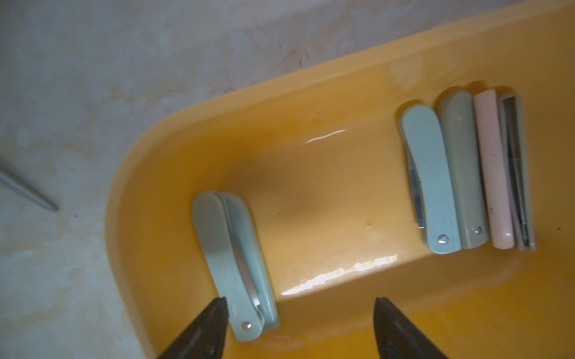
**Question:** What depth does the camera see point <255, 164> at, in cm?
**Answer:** 13.0

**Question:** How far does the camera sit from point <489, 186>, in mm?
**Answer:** 122

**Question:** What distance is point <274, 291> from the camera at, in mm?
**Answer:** 141

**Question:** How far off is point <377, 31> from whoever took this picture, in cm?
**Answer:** 12.6

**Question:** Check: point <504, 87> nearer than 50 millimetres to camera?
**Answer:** no

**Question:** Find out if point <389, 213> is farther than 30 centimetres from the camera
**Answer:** no

